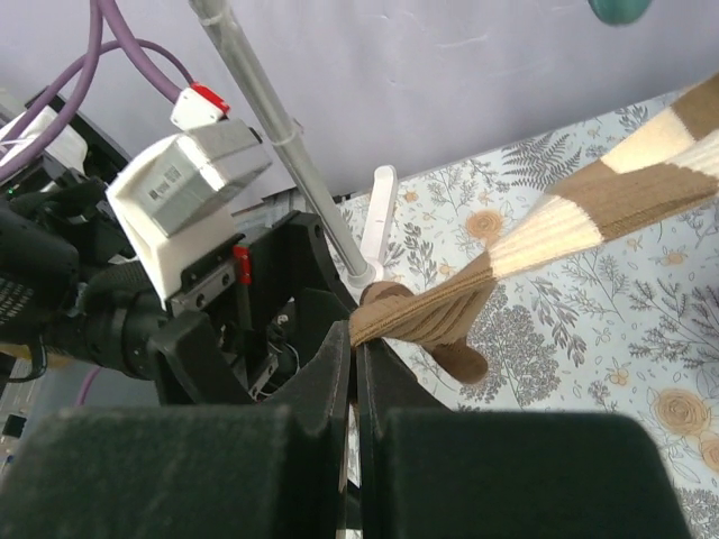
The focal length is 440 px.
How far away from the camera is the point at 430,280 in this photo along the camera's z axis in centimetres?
53.8

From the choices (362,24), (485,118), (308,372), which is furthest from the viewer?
(485,118)

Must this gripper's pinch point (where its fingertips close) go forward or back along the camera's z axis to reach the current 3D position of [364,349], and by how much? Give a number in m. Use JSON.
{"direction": "back", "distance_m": 0.036}

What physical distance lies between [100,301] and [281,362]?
106 mm

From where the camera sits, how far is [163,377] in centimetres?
15.2

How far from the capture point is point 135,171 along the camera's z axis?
0.164 meters

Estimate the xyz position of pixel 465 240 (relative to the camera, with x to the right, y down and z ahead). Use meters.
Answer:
(0.131, -0.042, 0.549)

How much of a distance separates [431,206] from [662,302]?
0.945 feet

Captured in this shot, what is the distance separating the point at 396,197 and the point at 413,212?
0.041 metres

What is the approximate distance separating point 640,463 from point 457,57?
586mm

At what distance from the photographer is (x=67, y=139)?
0.385 meters

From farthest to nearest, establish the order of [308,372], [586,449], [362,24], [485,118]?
[485,118]
[362,24]
[308,372]
[586,449]

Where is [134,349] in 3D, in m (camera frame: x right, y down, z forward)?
(-0.109, 0.036, 0.212)

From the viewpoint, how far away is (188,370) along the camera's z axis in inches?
5.94

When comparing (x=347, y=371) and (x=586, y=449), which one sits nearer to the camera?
(x=586, y=449)

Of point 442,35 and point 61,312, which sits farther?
point 442,35

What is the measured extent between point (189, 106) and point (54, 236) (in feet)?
0.294

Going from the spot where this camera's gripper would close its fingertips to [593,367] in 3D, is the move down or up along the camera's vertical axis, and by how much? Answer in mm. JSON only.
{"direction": "down", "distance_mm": 70}

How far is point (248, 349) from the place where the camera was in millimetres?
241

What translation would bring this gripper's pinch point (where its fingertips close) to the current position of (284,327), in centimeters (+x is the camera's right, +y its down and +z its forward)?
(-4.5, 1.4, 12.5)

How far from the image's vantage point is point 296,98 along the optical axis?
1.894ft

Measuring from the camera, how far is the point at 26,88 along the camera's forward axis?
54.8cm

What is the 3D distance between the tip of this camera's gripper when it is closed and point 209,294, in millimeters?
80

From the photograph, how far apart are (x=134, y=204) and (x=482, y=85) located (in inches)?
20.26

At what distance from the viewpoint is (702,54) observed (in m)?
0.547

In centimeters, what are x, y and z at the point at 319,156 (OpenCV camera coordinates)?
(-6.0, -17.5, 65.6)

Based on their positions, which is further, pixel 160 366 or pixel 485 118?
pixel 485 118
